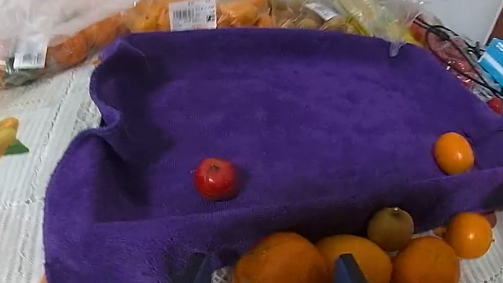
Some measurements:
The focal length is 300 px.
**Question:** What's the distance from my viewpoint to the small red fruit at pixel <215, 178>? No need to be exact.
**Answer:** 158 mm

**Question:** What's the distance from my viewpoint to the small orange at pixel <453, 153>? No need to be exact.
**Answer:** 200 mm

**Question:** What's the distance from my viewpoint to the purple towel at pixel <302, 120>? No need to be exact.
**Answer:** 228 mm

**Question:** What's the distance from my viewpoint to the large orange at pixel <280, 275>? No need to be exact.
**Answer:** 116 mm

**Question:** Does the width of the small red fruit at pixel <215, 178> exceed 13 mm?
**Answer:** yes

